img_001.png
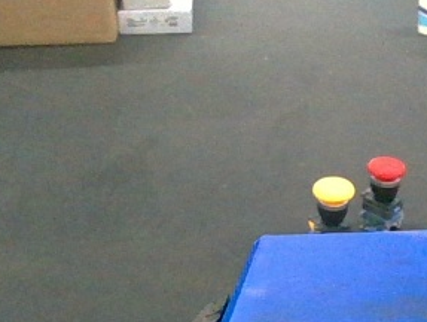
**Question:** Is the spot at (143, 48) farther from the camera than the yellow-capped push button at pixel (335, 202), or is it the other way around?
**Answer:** the spot at (143, 48)

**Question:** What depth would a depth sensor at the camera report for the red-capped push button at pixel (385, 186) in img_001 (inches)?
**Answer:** 22.8 inches

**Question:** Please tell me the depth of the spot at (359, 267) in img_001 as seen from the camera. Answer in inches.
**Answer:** 3.6 inches

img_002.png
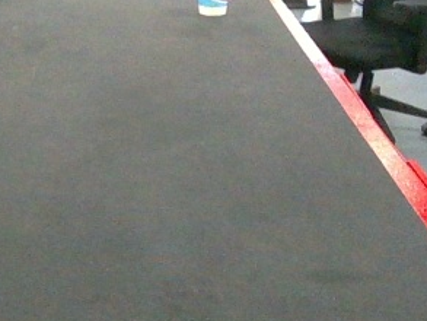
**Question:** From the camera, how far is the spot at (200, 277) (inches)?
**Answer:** 17.8 inches

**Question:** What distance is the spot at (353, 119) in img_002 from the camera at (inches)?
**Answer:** 29.8 inches

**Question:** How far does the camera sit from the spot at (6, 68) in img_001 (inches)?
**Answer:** 43.2 inches

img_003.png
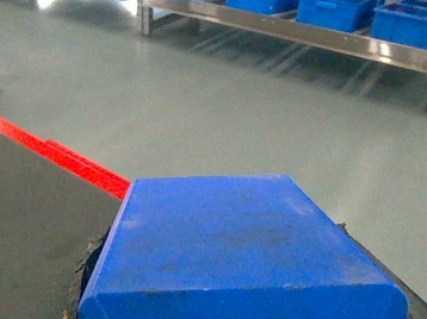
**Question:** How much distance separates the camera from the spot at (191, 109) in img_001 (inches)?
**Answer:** 36.2 inches

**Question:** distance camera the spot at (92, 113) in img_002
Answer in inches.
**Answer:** 28.6 inches

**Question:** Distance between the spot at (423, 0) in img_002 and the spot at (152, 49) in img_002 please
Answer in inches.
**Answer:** 56.6 inches

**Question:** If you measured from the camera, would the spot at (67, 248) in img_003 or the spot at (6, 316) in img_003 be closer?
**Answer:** the spot at (6, 316) in img_003

